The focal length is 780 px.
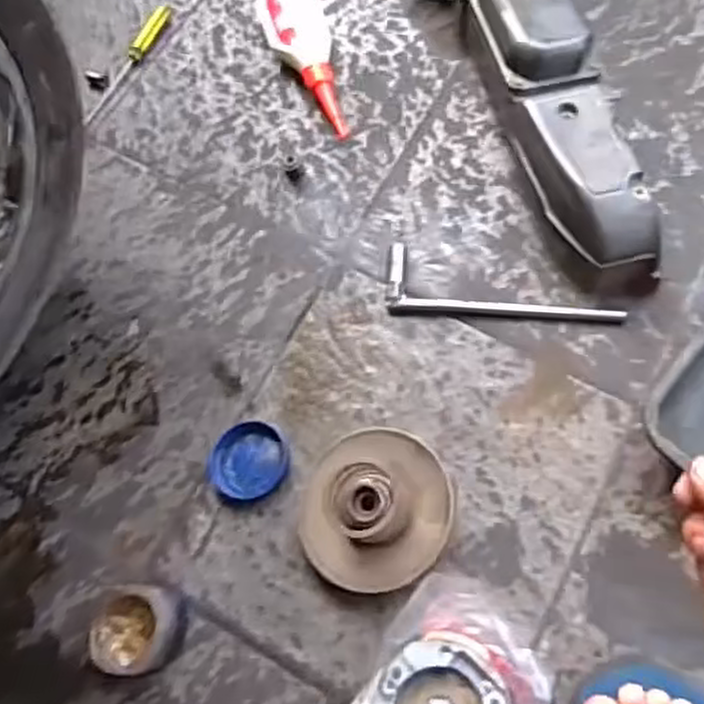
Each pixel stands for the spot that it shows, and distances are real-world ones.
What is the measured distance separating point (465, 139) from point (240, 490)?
14.63 inches

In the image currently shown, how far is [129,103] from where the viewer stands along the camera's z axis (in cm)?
81.4

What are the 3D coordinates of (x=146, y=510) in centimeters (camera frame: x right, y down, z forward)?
(-15.8, 12.0, 70.5)

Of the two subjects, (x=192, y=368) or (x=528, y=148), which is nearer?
(x=528, y=148)

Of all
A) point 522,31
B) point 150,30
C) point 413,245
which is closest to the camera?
point 522,31

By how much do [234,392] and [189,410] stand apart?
4.0 cm

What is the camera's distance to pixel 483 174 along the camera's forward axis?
71.6 cm

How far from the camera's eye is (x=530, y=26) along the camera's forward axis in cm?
64.4

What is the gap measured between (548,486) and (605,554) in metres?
0.066

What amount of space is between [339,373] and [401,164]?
0.687 feet

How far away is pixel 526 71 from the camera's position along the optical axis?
647 mm

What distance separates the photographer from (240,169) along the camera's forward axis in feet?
2.539

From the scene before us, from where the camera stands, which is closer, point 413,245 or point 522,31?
point 522,31

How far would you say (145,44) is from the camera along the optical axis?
829 millimetres

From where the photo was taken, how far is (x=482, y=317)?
683mm

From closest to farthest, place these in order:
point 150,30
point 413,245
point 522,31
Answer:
1. point 522,31
2. point 413,245
3. point 150,30

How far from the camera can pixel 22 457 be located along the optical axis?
0.738m

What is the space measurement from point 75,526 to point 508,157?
48.6 centimetres

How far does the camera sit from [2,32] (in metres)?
0.558

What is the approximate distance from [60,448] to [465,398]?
1.133ft

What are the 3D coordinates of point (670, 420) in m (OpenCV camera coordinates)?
(0.260, 0.053, 0.613)

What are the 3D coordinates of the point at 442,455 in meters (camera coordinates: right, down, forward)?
(0.080, 0.080, 0.661)
